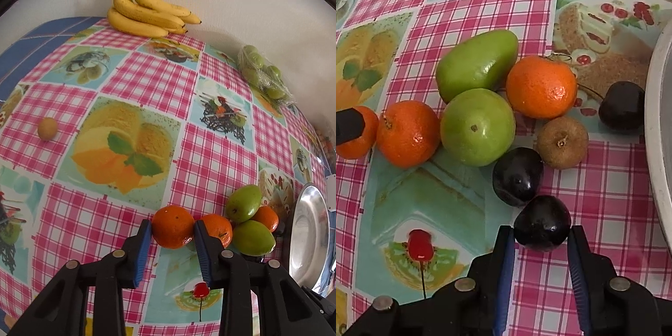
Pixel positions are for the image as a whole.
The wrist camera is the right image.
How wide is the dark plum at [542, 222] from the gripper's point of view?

Just about 27 mm.

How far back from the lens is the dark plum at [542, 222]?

Estimated at 114 mm.

